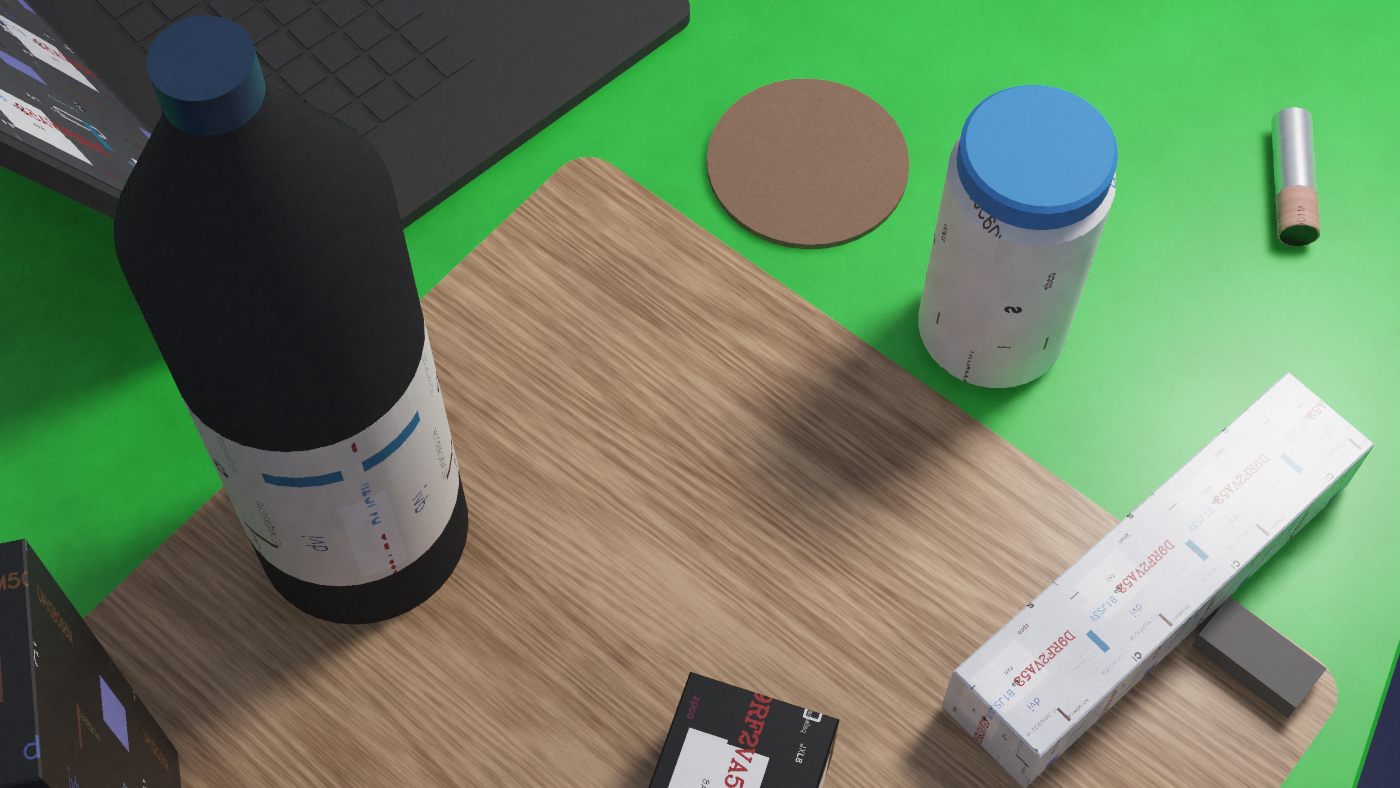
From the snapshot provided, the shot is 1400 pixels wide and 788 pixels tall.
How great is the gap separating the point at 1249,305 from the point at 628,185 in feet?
0.93

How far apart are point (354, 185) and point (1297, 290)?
466 mm

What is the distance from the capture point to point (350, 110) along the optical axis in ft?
2.98

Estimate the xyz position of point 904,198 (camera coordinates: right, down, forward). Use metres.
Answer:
(0.094, -0.090, 0.902)

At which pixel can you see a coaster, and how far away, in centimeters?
[808, 163], 90.6 centimeters

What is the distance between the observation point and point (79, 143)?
2.491ft

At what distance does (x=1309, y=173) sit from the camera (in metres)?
0.89

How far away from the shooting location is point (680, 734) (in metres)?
0.73

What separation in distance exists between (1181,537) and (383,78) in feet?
1.38

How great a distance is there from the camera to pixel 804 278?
0.88 metres

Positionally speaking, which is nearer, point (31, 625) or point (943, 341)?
point (31, 625)

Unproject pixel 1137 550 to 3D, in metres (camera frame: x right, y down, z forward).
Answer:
(0.172, 0.062, 0.774)

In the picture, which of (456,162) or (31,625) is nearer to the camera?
(31,625)

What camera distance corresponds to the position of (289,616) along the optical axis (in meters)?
0.80

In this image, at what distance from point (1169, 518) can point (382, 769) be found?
0.33 meters

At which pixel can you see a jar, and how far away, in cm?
(1016,234), 74.9 cm

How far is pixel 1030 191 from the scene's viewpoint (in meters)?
0.74

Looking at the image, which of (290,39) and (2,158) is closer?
(2,158)

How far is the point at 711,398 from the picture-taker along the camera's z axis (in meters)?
0.85
